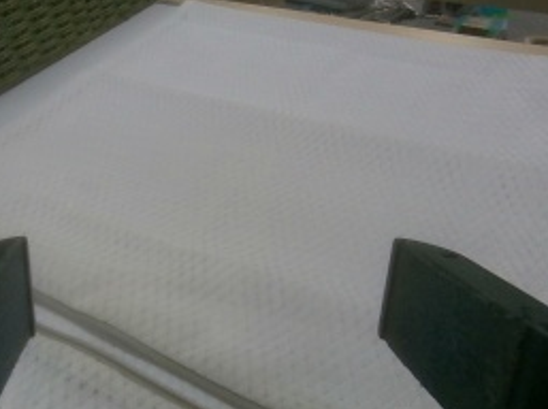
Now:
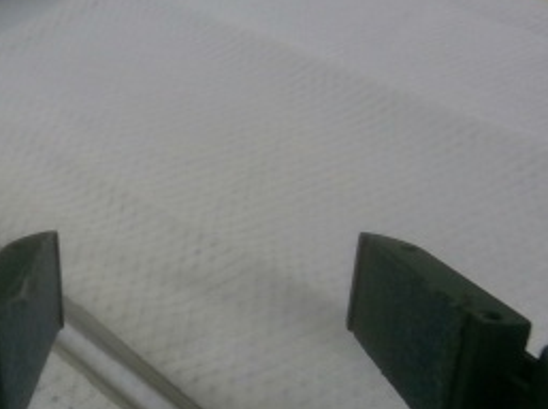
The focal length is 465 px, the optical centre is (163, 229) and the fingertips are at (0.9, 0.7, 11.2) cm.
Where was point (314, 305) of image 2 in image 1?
[301, 297]
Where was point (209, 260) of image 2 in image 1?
[203, 272]
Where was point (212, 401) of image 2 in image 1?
[220, 375]
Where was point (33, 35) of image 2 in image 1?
[31, 124]
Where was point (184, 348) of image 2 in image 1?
[192, 340]
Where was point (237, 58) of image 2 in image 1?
[204, 119]
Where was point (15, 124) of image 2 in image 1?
[29, 193]
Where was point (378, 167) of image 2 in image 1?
[339, 187]
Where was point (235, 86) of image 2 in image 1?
[206, 140]
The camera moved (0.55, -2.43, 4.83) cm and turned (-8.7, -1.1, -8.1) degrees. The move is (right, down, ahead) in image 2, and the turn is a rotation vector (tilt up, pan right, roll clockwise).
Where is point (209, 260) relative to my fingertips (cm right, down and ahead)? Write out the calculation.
Match in image 1: (203, 272)
Lens distortion: small
Without the rotation = (203, 272) rotated by (8.7, 1.1, 8.1) degrees = (210, 207)
Disparity in y = 207 − 260 = -53 px
Pixels from centre = 207 − 229 = -22 px
Depth = (focal length × move down − pixels from centre × move ahead) / disparity = (465 × (-2.43) − (-22) × 4.83) / (-53) = (-1129.95 − (-106.26)) / (-53) = -1023.69 / (-53) = 19.3 cm
Right of the camera = (x − centre x) × depth / focal length = (209 − 163) × 19.3 / 465 = 1.9 cm
Down from the camera = (y − centre y) × depth / focal length = (260 − 229) × 19.3 / 465 = 1.3 cm
Offset = (right, down, depth) − fingertips = (1.9, 1.3, 19.3) − (0.9, 0.7, 11.2) = (1.0, 0.6, 8.1) cm
If I closed now, would that point be between the fingertips? no
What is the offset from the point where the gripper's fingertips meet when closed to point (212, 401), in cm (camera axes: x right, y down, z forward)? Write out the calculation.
Match in image 1: (220, 375)
Lens distortion: small
Without the rotation = (220, 375) rotated by (8.7, 1.1, 8.1) degrees = (211, 308)
Disparity in y = 308 − 401 = -93 px
Pixels from centre = 308 − 229 = 79 px
Depth = (focal length × move down − pixels from centre × move ahead) / disparity = (465 × (-2.43) − 79 × 4.83) / (-93) = (-1129.95 − 381.57) / (-93) = -1511.52 / (-93) = 16.3 cm
Right of the camera = (x − centre x) × depth / focal length = (212 − 163) × 16.3 / 465 = 1.7 cm
Down from the camera = (y − centre y) × depth / focal length = (401 − 229) × 16.3 / 465 = 6.0 cm
Offset = (right, down, depth) − fingertips = (1.7, 6.0, 16.3) − (0.9, 0.7, 11.2) = (0.8, 5.3, 5.1) cm
If I closed now, would that point be between the fingertips? no
